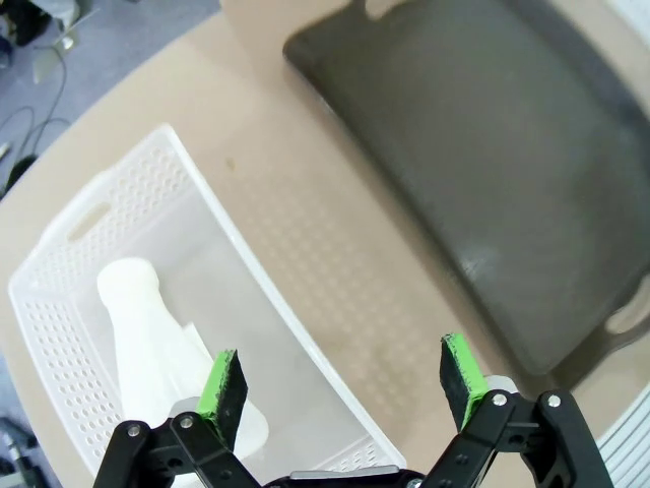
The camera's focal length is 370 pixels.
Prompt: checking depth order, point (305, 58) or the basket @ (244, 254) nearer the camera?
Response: The basket @ (244, 254).

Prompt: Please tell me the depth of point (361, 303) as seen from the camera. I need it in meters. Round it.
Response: About 0.28 m.

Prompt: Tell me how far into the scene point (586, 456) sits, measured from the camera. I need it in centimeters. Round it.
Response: About 6 cm.

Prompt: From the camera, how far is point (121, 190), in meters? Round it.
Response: About 0.26 m.

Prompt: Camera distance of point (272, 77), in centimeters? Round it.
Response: About 32 cm.

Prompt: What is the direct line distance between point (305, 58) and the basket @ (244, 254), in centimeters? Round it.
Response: About 20 cm.

